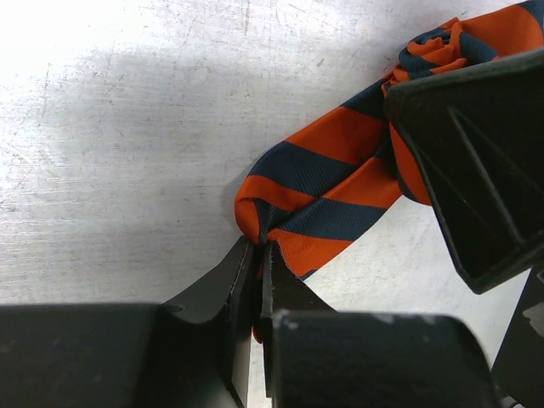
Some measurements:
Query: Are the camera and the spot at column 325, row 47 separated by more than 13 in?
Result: No.
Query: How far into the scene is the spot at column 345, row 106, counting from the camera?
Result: 0.149 m.
